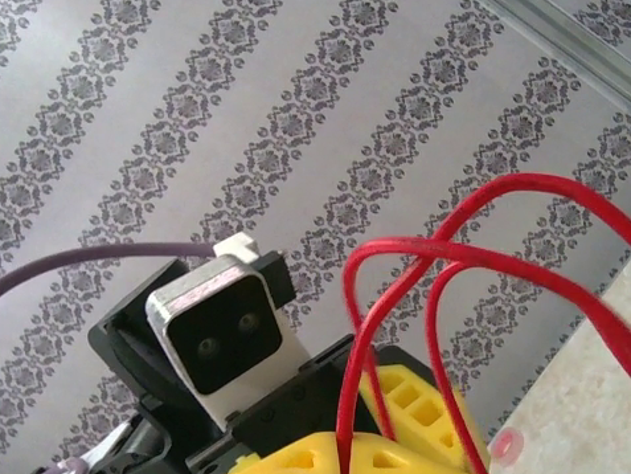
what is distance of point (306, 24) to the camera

728 mm

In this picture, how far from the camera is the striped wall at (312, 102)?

738 mm

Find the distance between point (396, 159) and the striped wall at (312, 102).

141 mm

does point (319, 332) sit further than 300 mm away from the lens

yes

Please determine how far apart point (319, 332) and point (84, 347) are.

358 mm

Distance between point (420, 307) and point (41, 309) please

566 mm

